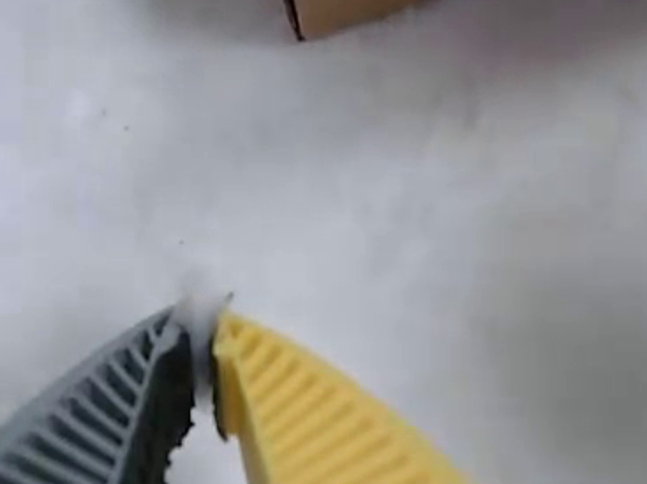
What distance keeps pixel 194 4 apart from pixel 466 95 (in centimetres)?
6.7

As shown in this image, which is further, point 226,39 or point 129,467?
point 226,39

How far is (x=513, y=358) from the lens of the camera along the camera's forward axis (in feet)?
0.523

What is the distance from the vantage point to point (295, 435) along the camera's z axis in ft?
0.346

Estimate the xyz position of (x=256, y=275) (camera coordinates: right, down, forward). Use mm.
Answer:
(-14, 7, 167)

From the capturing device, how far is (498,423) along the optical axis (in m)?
0.156

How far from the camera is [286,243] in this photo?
168 mm

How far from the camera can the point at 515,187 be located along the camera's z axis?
16.8 centimetres

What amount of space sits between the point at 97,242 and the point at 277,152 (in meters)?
0.044

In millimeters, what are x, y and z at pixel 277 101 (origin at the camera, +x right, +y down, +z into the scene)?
(-10, -32, 177)

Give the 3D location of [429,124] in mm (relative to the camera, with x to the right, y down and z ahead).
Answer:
(23, -26, 173)

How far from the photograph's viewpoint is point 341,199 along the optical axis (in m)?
0.170

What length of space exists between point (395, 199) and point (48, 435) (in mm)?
93

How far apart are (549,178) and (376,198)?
1.38 inches

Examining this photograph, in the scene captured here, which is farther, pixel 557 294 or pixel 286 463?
pixel 557 294

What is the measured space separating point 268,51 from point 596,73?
2.79 inches

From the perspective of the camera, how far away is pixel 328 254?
167mm

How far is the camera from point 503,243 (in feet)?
0.541

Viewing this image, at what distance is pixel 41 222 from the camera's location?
0.174m

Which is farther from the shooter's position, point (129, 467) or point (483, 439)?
point (483, 439)

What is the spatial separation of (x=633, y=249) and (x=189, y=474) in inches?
3.83
